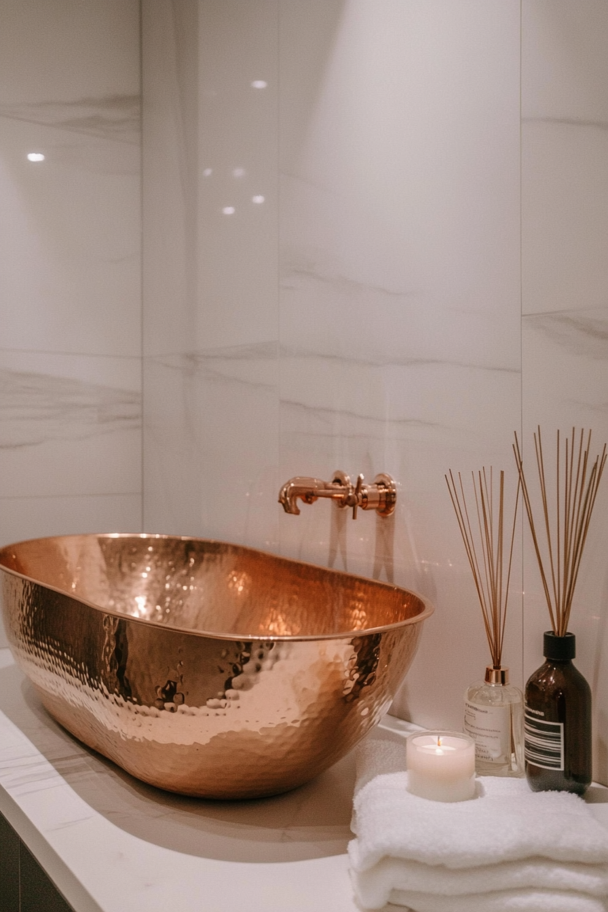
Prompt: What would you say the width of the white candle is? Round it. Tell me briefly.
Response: Measured across, the white candle comes to 0.06 meters.

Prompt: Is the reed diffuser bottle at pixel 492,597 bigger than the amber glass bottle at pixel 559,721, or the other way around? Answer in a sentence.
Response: When sizing up the reed diffuser bottle at pixel 492,597 and the amber glass bottle at pixel 559,721, the larger one is the reed diffuser bottle.

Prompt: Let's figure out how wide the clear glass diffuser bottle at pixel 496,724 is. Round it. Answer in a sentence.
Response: The width of the clear glass diffuser bottle at pixel 496,724 is 0.05 meters.

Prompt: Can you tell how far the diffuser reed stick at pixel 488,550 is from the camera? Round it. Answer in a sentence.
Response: From the look of it, the diffuser reed stick at pixel 488,550 is 1.18 meters from the camera.

